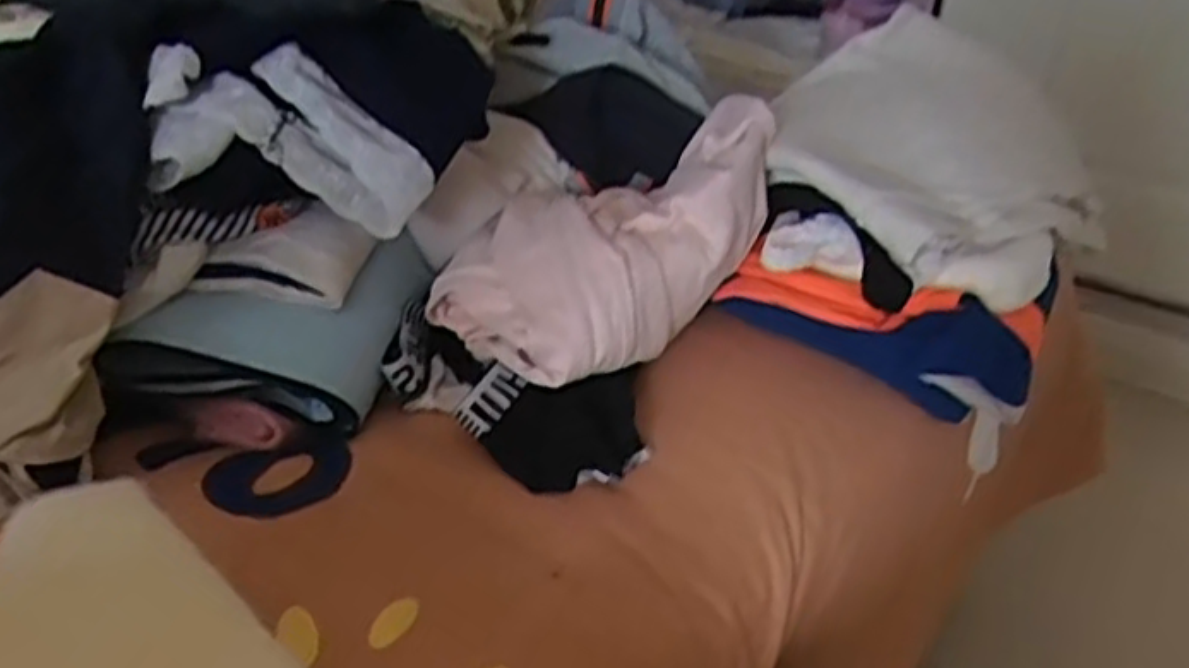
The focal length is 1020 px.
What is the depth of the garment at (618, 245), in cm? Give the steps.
Edge pixels: (426, 320), (765, 161)
Actual size: about 23.7 cm
Apparent size = sqrt((765 - 426)^2 + (320 - 161)^2) = 374 px
Depth = focal length * actual size / apparent size = 1020 * 23.7 / 374 = 64.6 cm
